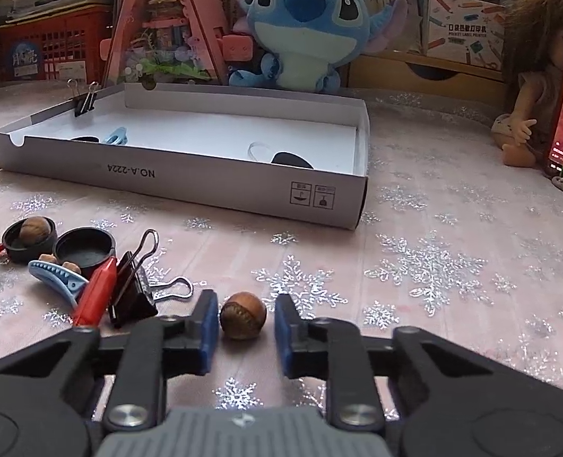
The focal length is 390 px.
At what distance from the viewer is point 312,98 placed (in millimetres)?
423

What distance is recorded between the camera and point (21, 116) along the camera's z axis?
16.58 inches

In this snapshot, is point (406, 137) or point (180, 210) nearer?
point (180, 210)

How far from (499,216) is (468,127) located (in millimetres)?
250

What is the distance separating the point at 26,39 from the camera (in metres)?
0.546

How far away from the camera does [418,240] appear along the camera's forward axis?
0.238m

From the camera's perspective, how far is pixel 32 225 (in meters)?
0.187

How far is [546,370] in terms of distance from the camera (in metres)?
0.147

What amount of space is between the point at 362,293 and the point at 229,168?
4.22 inches

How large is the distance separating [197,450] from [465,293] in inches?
7.19

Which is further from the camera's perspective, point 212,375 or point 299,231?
point 299,231

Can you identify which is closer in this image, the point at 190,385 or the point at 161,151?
the point at 190,385

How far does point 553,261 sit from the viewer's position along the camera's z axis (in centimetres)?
22.3

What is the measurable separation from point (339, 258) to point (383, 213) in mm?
66

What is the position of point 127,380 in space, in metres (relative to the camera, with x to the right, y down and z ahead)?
(-0.028, 0.029, 0.066)

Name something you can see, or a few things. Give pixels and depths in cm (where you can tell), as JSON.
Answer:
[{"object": "binder clip", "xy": [85, 102], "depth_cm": 37.9}, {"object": "blue clip", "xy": [115, 135]}, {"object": "open white box", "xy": [191, 178], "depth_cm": 24.3}, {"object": "doll", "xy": [537, 102], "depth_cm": 39.6}, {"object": "black cap", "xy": [290, 159]}]

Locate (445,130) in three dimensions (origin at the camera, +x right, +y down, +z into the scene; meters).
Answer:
(0.209, -0.120, 0.458)

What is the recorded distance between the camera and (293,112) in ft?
1.417
